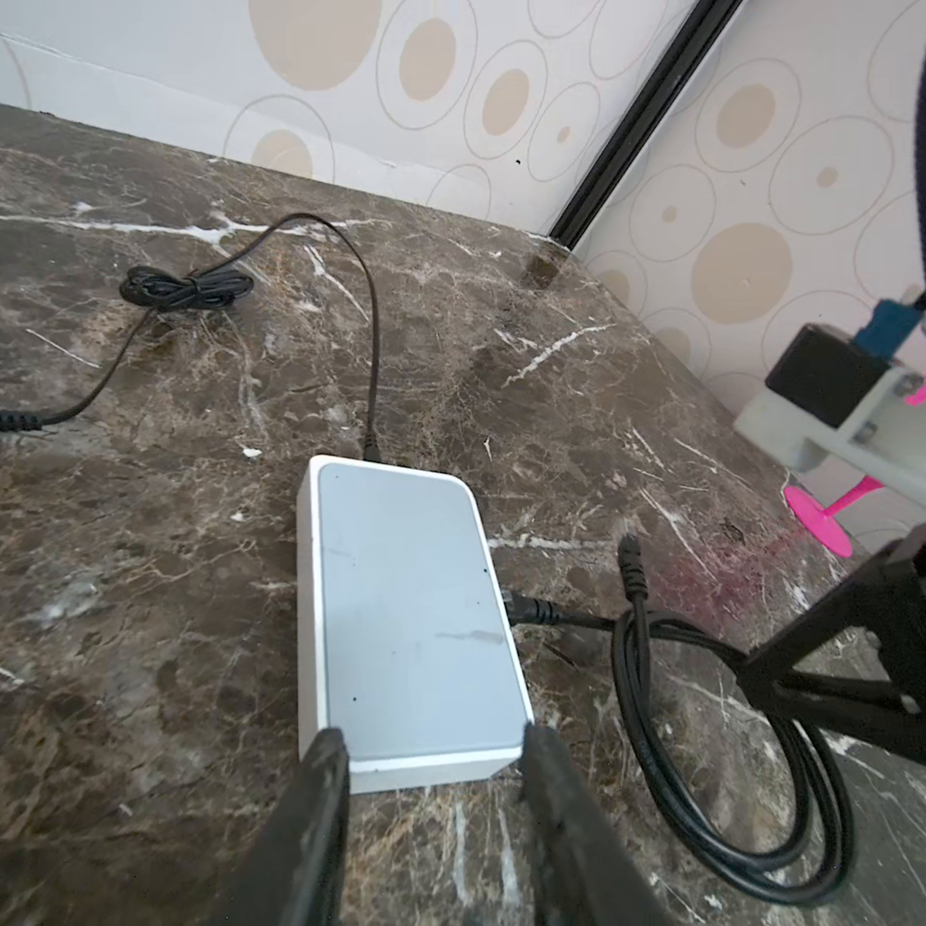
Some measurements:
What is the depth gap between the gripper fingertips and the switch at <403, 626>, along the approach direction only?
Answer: Measured along the approach axis, the fingertips are short of the switch at <403, 626> by 6.5 cm.
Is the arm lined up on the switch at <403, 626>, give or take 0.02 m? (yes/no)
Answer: no
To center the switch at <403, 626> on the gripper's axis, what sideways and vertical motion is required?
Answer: The alignment correction needed for the switch at <403, 626> in gripper coordinates is 0.8 cm left and 3.1 cm down.
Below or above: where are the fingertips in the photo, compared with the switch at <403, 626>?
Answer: The fingertips appear below the switch at <403, 626> in the photo.
